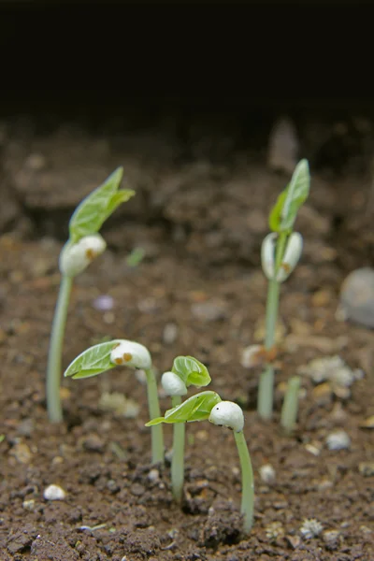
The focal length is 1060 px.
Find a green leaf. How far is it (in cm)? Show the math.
Location: (190, 409)
Edge pixels: (146, 425), (220, 397)
Size in pixels = √((220 − 146)² + (425 − 397)²) = 79 px
Real size ≈ 2.4 cm
Depth = focal length × real size ÷ size in pixels = 1060 × 2.4 ÷ 79 = 32.2 cm
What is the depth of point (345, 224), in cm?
48.6
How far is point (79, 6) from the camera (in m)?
0.480
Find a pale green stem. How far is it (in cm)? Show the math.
Location: (270, 338)
Edge pixels: (265, 419), (281, 234)
Size in pixels = √((281 − 265)² + (419 − 234)²) = 186 px
Real size ≈ 6.8 cm
Depth = focal length × real size ÷ size in pixels = 1060 × 6.8 ÷ 186 = 38.8 cm
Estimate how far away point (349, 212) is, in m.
0.485
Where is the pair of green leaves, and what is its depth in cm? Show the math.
Location: (98, 207)
Edge pixels: (70, 239), (122, 168)
Size in pixels = √((122 − 70)² + (239 − 168)²) = 88 px
Real size ≈ 3.1 cm
Depth = focal length × real size ÷ size in pixels = 1060 × 3.1 ÷ 88 = 37.3 cm
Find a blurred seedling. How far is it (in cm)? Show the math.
Location: (276, 274)
Edge pixels: (270, 418), (302, 160)
Size in pixels = √((302 − 270)² + (418 − 160)²) = 260 px
Real size ≈ 9.2 cm
Depth = focal length × real size ÷ size in pixels = 1060 × 9.2 ÷ 260 = 37.5 cm
